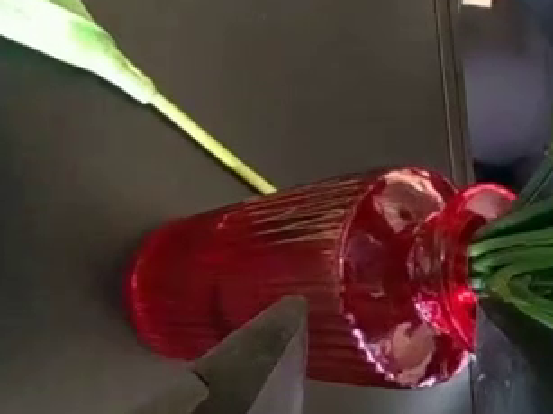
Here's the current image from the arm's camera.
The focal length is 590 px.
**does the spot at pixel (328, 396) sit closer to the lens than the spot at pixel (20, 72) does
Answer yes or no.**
No

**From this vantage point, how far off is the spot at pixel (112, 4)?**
0.22 metres

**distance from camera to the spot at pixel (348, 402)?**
0.26 metres

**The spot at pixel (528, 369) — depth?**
0.07 metres

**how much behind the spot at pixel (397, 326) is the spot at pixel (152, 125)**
0.10 metres

